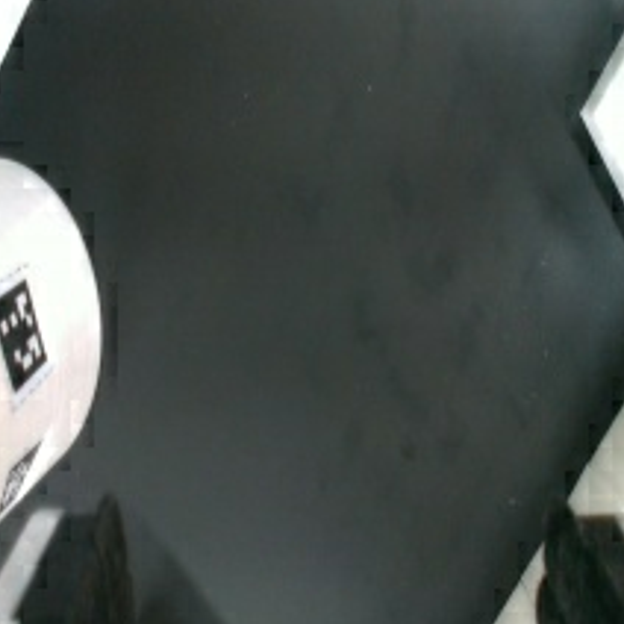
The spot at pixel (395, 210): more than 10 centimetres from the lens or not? yes
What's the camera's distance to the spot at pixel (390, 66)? 22.1 centimetres
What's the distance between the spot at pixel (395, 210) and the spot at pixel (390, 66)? 3.9 centimetres
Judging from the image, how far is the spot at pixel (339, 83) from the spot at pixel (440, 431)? 11.5 centimetres
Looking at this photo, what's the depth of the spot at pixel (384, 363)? 24.1 centimetres
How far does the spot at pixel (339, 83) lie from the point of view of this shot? 22.0 centimetres
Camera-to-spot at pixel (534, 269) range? 24.0 centimetres
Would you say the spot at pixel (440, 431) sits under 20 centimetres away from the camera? no
